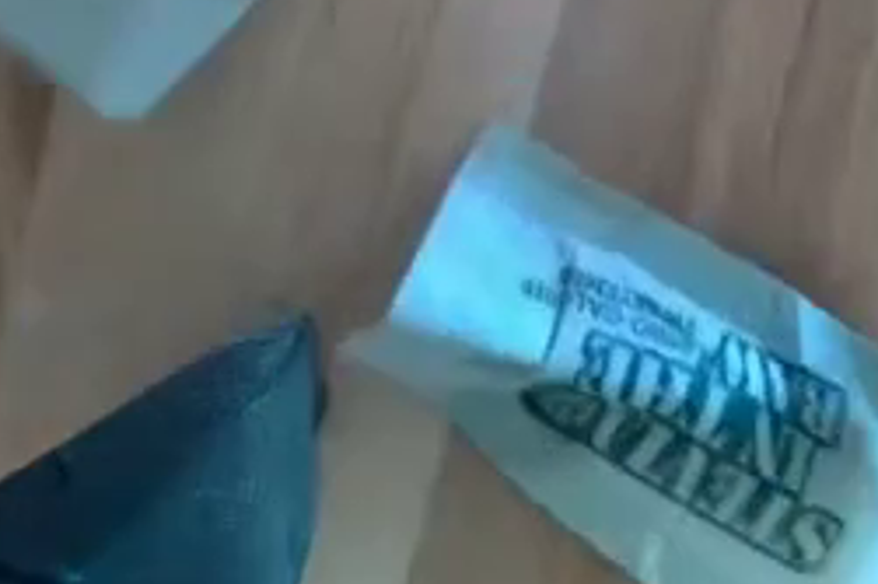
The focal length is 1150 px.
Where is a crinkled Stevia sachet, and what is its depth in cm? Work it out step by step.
Location: (662, 396)
Endpoints: (580, 536), (771, 277)
Size in pixels = √((771 − 580)² + (536 − 277)²) = 322 px
Real size ≈ 3.0 cm
Depth = focal length × real size ÷ size in pixels = 1150 × 3.0 ÷ 322 = 10.7 cm
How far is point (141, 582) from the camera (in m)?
0.068
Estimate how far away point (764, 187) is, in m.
0.107
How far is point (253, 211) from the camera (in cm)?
10.4
